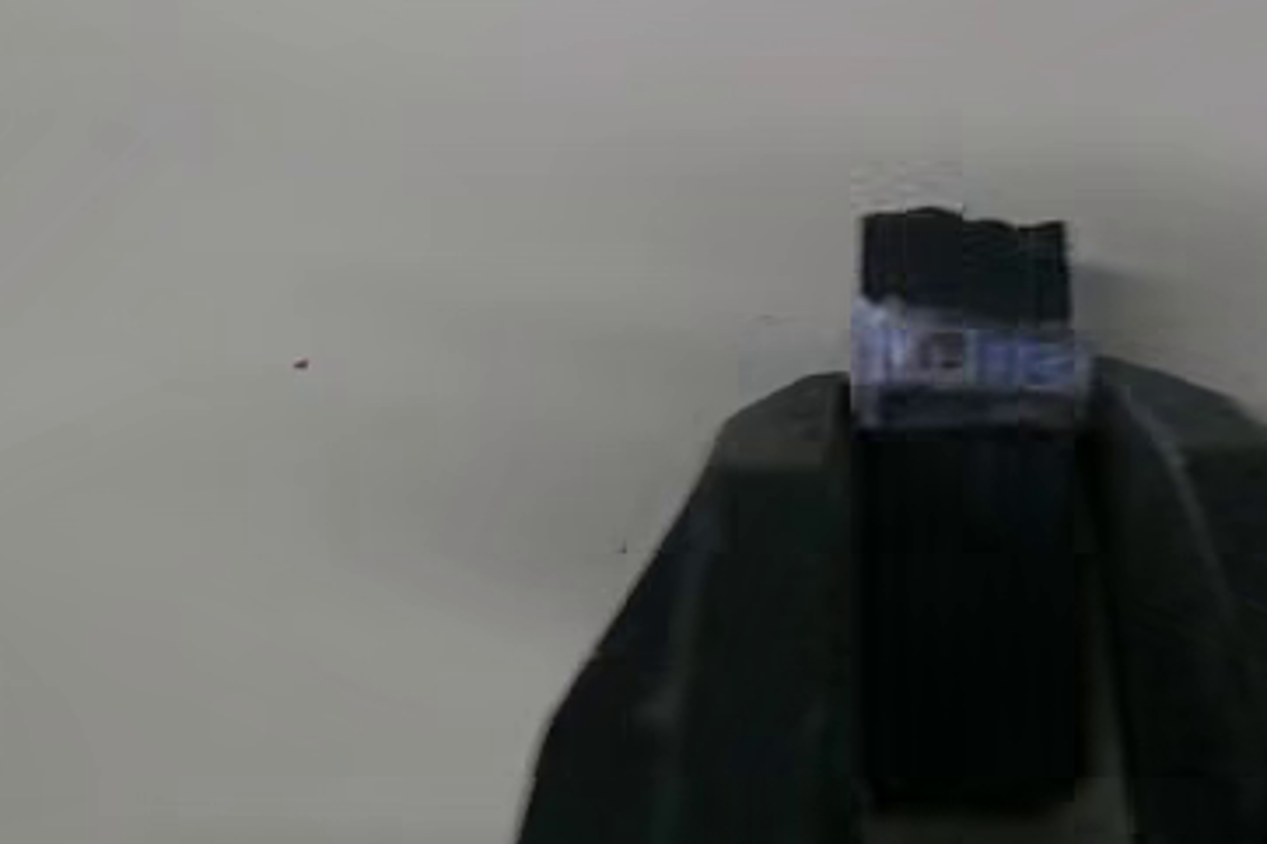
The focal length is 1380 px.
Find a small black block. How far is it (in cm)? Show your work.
Location: (964, 502)
Edges: (969, 222), (969, 807)
Size in the image = 807 - 222 = 585 px
Real size ≈ 3.9 cm
Distance from the camera = focal length · real size / size in the image = 1380 · 3.9 / 585 = 9.2 cm
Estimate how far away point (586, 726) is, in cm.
6.6
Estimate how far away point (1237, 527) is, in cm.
7.2
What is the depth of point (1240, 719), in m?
0.06
